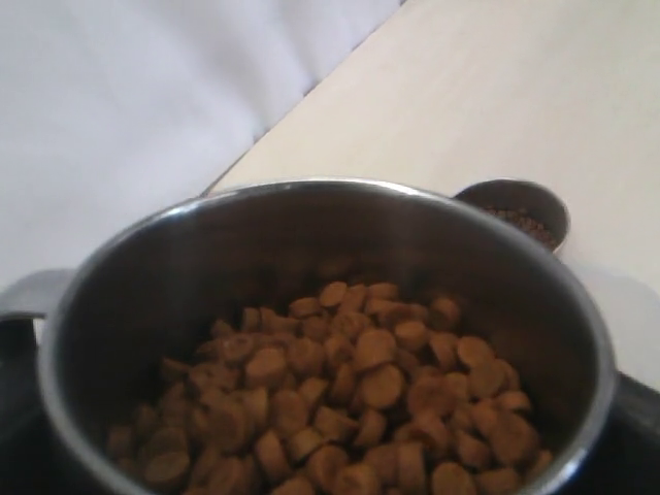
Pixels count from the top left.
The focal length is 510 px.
Q: Please report the distance between the lens and the surface at 466,87.
A: 0.58 m
Q: closer one? the surface at 404,83 / the surface at 598,74
A: The surface at 598,74
Q: Are the camera and the surface at 594,229 separated by more than 0.64 m?
A: No
